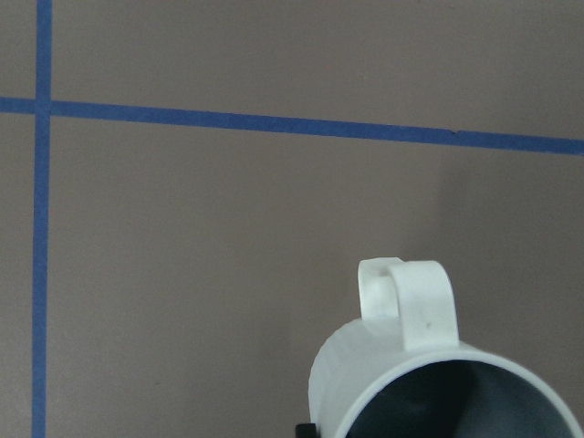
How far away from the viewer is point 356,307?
27.4 cm

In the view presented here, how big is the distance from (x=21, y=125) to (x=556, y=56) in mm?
338

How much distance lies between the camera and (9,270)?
0.27m

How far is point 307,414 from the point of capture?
0.909ft

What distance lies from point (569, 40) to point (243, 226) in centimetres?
23.7

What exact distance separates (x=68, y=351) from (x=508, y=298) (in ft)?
0.94

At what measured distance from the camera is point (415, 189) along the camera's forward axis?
0.885ft

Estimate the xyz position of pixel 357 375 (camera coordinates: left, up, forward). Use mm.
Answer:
(-25, -59, 163)

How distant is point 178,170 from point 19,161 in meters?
0.10

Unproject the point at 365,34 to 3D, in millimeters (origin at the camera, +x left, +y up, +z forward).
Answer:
(-45, 116, 263)

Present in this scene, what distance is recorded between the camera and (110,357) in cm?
27.4

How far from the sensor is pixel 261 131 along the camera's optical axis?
26.6 centimetres

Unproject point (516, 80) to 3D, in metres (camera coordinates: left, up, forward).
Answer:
(-0.141, 0.089, 0.267)

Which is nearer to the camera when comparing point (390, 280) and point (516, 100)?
point (390, 280)

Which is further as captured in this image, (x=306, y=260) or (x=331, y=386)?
(x=306, y=260)

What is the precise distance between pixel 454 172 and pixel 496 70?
0.224 ft

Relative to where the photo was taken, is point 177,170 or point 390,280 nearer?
point 390,280

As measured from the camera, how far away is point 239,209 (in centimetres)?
26.9

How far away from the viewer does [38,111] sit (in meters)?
0.26

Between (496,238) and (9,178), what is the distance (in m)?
0.31

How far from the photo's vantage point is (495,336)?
276 millimetres
